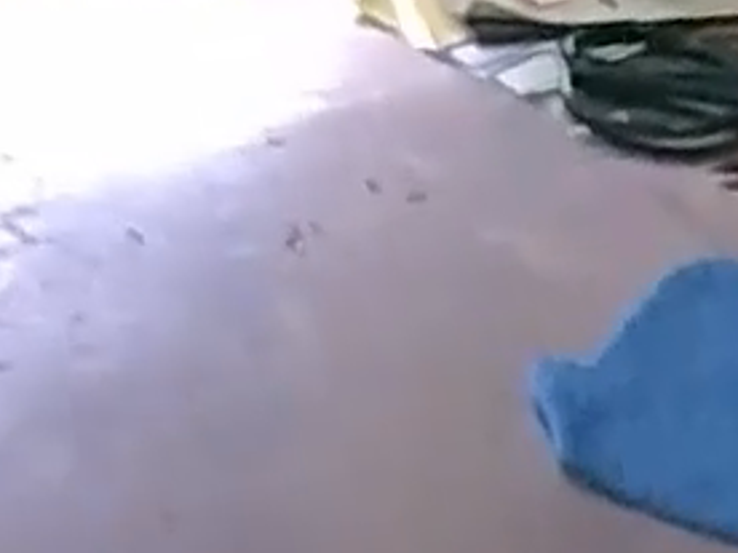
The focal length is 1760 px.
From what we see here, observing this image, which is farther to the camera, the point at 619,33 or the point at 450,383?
the point at 619,33

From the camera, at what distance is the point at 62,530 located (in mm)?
586

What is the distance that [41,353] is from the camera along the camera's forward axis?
65.6cm

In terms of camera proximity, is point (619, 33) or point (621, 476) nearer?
point (621, 476)

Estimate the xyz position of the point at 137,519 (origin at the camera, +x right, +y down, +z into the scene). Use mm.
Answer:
(-76, 80, 592)

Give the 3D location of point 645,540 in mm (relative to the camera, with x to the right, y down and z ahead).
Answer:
(93, 89, 594)

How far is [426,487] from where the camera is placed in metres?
0.615

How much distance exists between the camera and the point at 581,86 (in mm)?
861

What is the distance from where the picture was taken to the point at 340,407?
2.137 ft

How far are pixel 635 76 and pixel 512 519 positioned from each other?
33.3cm

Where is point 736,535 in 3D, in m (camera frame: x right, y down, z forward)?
(0.125, 0.088, 0.599)

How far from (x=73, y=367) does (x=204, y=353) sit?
0.164 feet

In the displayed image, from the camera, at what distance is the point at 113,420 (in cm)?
63.9

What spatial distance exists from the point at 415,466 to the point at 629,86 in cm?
30.7

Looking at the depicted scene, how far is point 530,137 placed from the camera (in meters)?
0.832

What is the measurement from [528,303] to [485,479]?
10.1cm

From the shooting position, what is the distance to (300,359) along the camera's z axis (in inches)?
26.58

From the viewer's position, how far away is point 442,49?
0.890 meters

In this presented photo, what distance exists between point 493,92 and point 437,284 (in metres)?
0.178

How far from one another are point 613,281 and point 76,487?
238 millimetres
